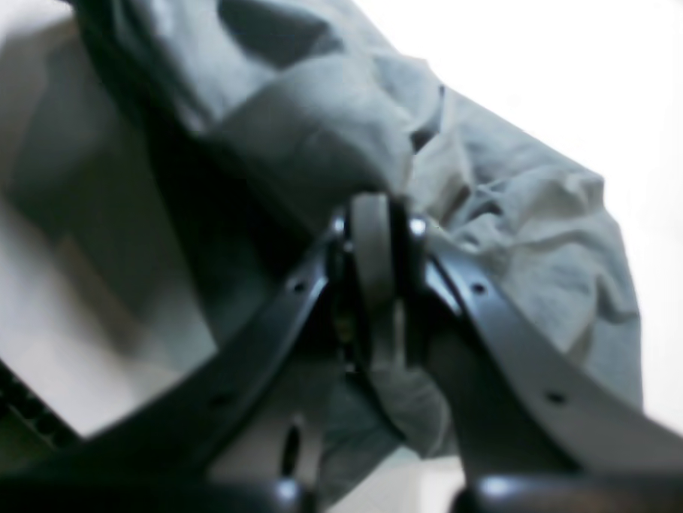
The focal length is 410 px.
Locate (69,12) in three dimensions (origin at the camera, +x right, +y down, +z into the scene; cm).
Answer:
(-18.9, -17.1, 31.2)

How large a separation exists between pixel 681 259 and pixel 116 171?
38.8cm

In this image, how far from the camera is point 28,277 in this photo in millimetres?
228

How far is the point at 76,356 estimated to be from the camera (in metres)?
0.21

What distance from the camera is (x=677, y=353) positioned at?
24.4 cm

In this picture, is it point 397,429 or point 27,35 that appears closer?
point 397,429

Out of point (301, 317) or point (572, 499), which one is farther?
point (301, 317)

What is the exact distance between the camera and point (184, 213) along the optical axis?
23.7 cm

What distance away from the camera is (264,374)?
2.53 inches

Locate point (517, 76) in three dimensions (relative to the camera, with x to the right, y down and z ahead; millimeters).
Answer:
(156, -160, 349)

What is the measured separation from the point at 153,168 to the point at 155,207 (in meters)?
0.03

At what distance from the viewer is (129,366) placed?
214 mm

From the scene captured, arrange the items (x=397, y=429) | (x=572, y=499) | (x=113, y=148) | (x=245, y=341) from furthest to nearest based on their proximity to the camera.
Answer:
(x=113, y=148) > (x=397, y=429) > (x=245, y=341) > (x=572, y=499)

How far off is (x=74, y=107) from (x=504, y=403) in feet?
1.02

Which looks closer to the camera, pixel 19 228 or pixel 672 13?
pixel 19 228

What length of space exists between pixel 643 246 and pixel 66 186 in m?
0.38

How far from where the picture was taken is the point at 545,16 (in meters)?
0.40

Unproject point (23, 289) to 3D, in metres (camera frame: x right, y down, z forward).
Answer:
(-0.157, 0.016, 0.225)

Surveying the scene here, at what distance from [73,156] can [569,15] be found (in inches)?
18.26

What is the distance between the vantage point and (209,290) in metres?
0.22

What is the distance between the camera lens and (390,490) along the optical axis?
0.627 feet

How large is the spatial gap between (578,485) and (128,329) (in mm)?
227

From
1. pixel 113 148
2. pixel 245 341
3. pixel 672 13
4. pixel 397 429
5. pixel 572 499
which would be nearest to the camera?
pixel 572 499
